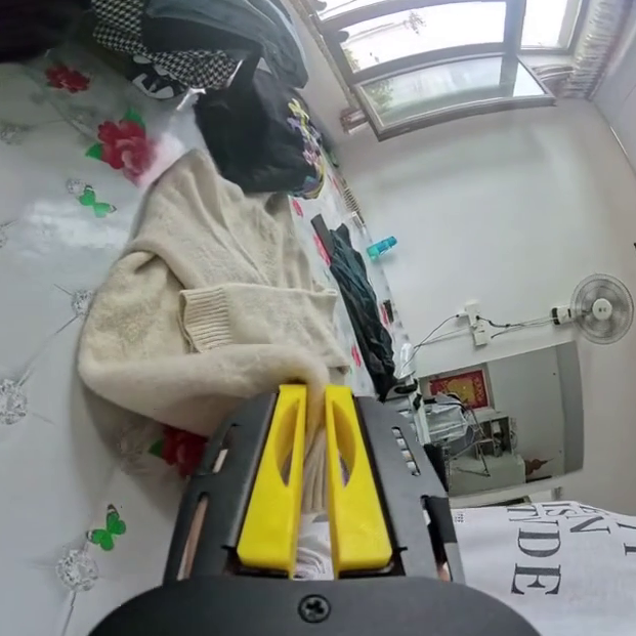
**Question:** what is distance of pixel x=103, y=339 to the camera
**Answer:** 23.4 centimeters.

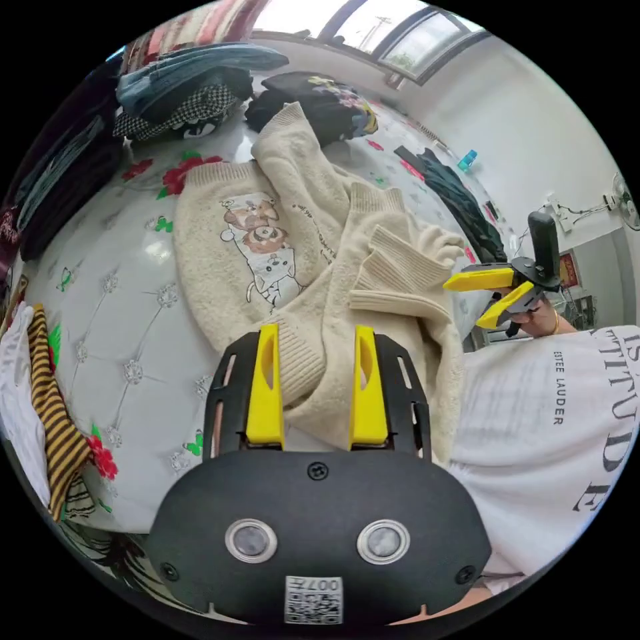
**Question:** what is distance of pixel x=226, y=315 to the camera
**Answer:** 22.5 centimeters.

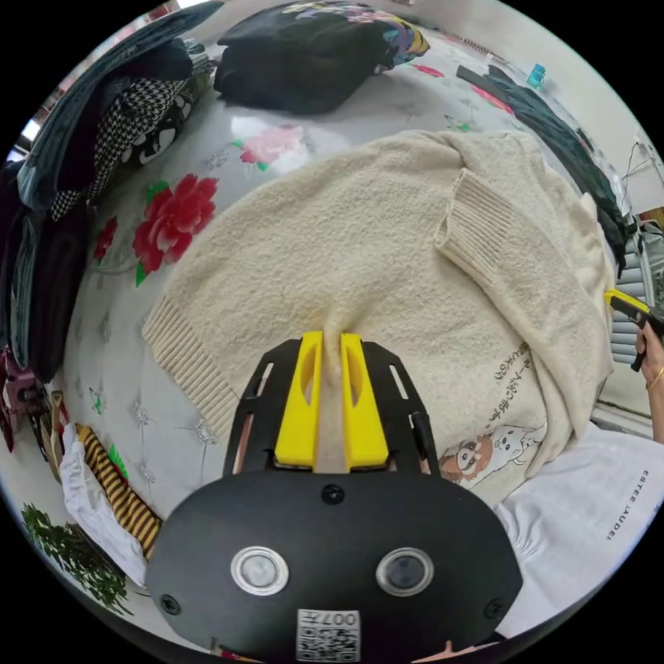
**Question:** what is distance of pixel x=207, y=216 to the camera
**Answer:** 16.4 centimeters.

